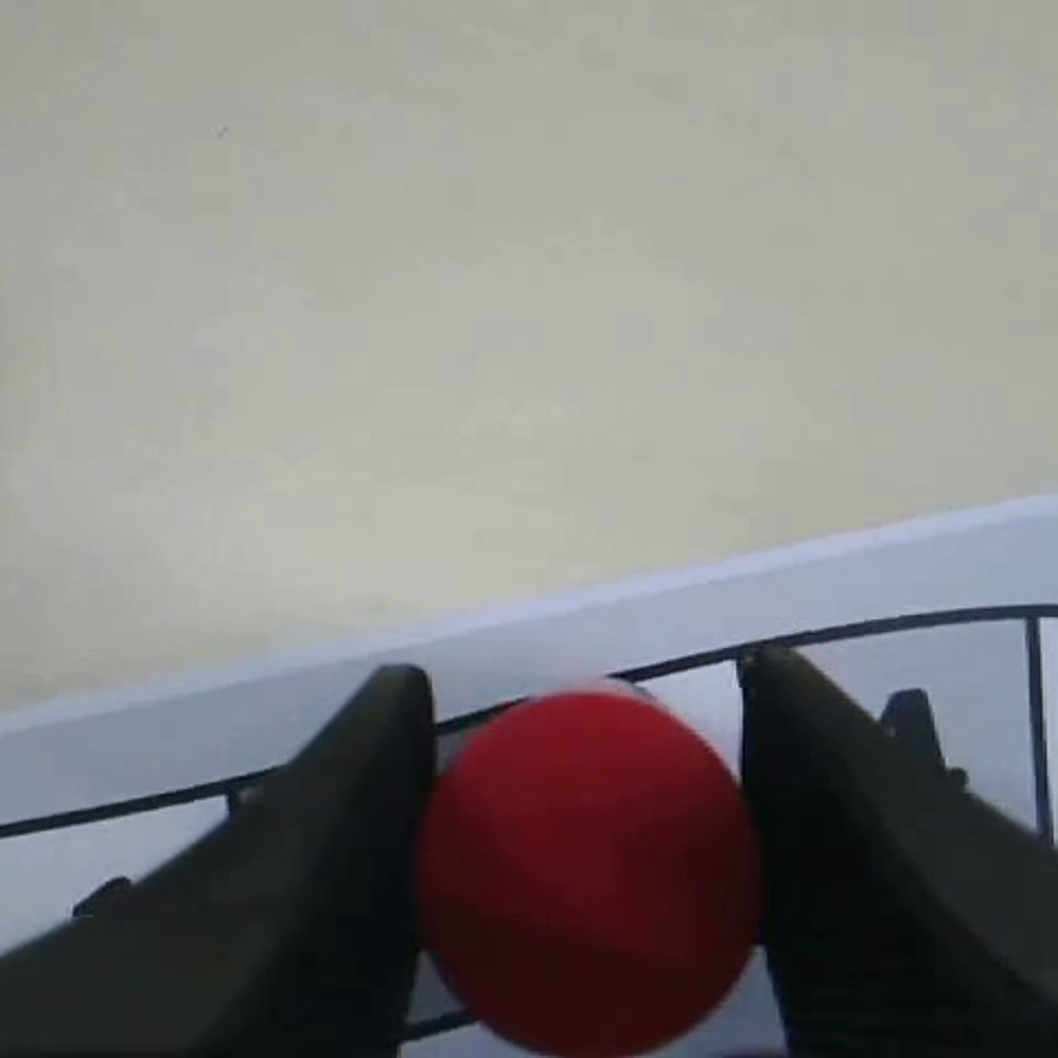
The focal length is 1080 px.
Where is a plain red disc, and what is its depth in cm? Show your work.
Position in the image: (587, 887)
Edge pixels: (417, 873), (759, 873)
Size in the image = 759 - 417 = 342 px
Real size: about 3.2 cm
Distance = focal length * real size / size in the image = 1080 * 3.2 / 342 = 10.1 cm
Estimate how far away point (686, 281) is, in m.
0.209
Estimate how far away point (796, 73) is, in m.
0.219
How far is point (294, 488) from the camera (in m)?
0.204
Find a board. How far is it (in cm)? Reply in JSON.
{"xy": [1048, 644], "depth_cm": 18.9}
